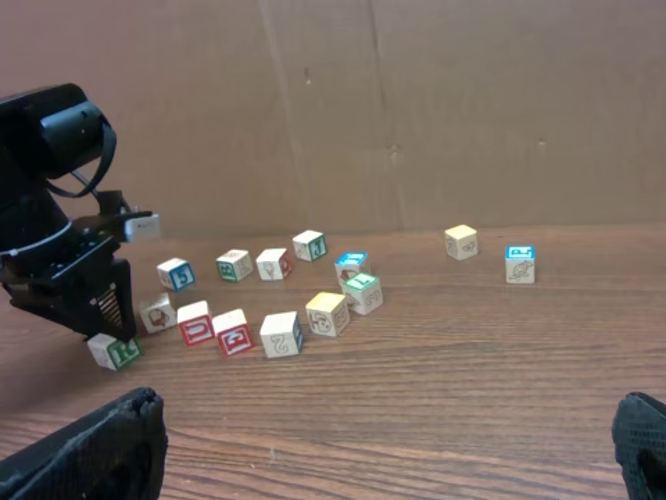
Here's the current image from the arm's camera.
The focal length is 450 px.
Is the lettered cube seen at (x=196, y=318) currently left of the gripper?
yes
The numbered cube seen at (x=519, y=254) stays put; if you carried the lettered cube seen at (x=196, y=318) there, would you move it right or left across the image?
right
